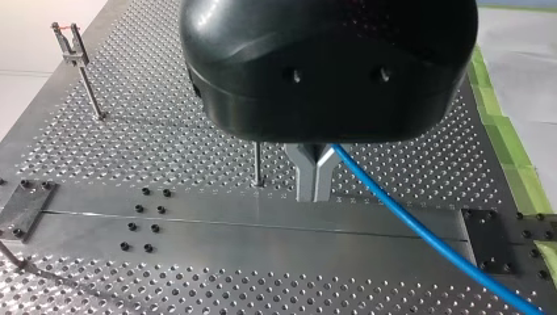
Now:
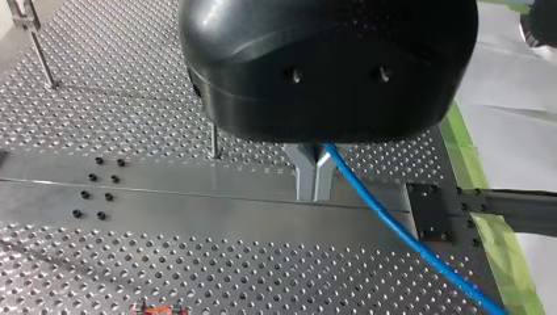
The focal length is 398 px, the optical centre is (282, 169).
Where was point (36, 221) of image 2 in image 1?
[85, 254]
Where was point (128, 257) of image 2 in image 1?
[175, 292]
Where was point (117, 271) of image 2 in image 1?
[165, 306]
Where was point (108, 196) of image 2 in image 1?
[155, 227]
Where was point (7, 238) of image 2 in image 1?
[58, 272]
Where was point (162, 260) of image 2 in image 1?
[209, 295]
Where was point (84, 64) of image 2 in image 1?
[129, 95]
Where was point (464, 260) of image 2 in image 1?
[531, 295]
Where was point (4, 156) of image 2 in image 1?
[55, 189]
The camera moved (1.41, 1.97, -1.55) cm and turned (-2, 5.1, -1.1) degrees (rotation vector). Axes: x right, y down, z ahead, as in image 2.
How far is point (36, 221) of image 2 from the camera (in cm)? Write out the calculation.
In image 1: (85, 254)
Lens distortion: small
With the camera's turn undone = (85, 254) rotated by (2, -5.1, 1.1) degrees = (39, 239)
Shift in y = 239 − 221 = 18 px
Pixels from centre = 239 − 169 = 70 px
Depth = (focal length × move down − pixels from centre × move ahead) ÷ shift = (398 × 1.97 − 70 × (-1.55)) ÷ 18 = (784.06 − (-108.5)) ÷ 18 = 892.56 ÷ 18 = 49.6 cm
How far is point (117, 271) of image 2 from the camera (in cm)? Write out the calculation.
In image 1: (165, 306)
Lens distortion: small
With the camera's turn undone = (165, 306) rotated by (2, -5.1, 1.1) degrees = (124, 292)
Shift in y = 292 − 271 = 21 px
Pixels from centre = 292 − 169 = 123 px
Depth = (focal length × move down − pixels from centre × move ahead) ÷ shift = (398 × 1.97 − 123 × (-1.55)) ÷ 21 = (784.06 − (-190.65)) ÷ 21 = 974.71 ÷ 21 = 46.4 cm
